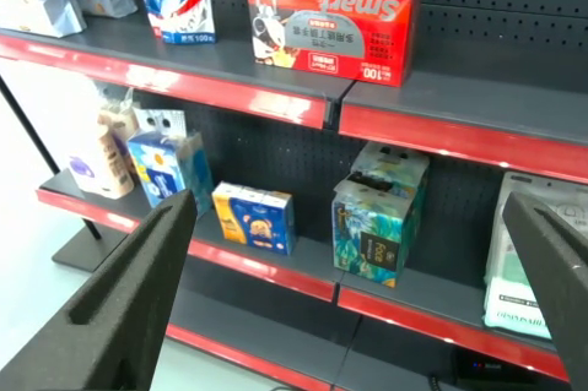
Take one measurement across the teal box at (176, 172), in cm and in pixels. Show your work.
Actual size ≈ 15.0 cm
Endpoints: (141, 182), (207, 164)
Size in pixels = sqrt((207 - 141)^2 + (182 - 164)^2) = 68 px
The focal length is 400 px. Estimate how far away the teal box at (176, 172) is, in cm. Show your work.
Depth = focal length * actual size / size in pixels = 400 * 15.0 / 68 = 88.2 cm
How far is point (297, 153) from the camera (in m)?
0.972
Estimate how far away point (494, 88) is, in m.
0.556
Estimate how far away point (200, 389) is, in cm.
112.1
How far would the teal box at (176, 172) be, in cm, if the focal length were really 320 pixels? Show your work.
Depth = focal length * actual size / size in pixels = 320 * 15.0 / 68 = 70.6 cm
